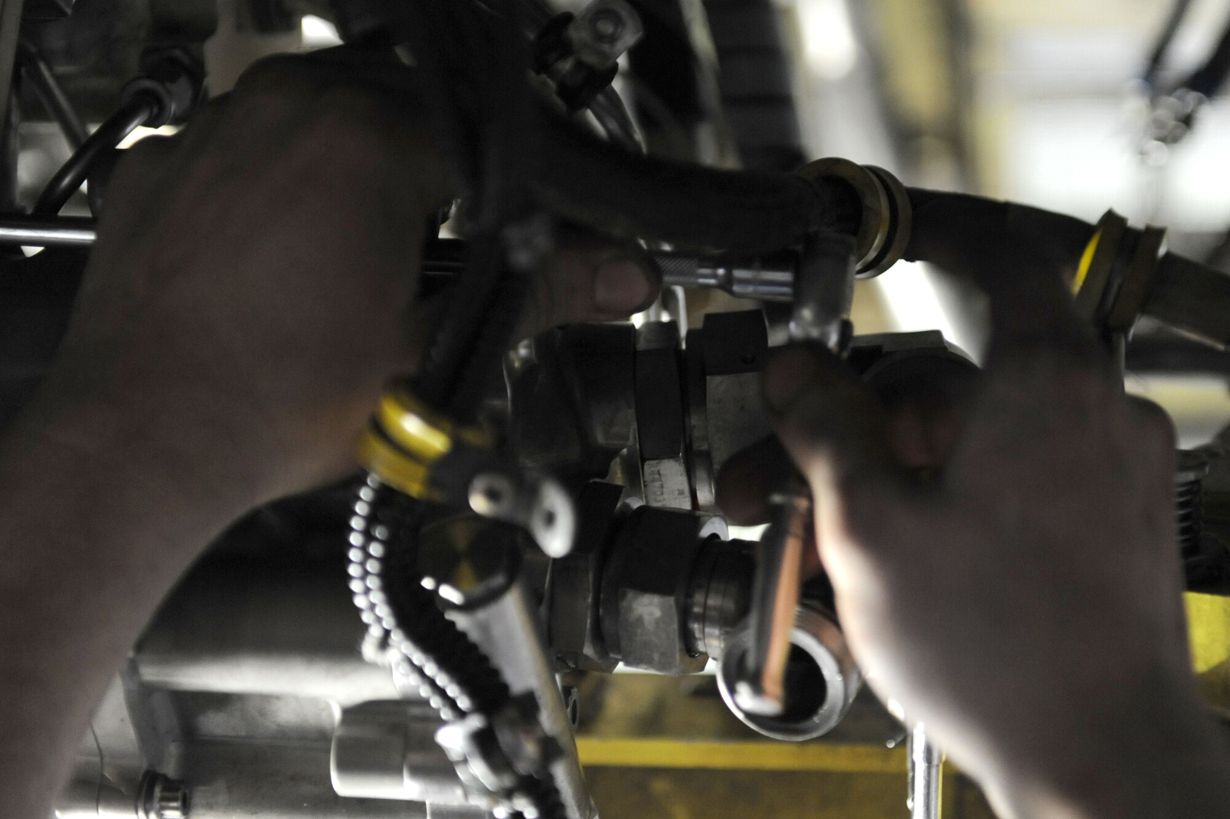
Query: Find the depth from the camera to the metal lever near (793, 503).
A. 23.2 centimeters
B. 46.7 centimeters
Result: B
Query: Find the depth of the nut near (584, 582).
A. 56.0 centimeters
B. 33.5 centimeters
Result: A
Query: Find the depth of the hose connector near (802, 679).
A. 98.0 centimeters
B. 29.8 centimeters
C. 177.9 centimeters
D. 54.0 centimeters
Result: D
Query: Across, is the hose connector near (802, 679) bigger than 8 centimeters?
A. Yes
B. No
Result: B
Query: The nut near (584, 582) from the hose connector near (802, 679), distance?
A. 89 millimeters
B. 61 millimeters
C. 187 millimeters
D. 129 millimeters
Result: A
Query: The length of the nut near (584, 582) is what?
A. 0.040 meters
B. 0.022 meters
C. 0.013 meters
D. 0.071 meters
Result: D
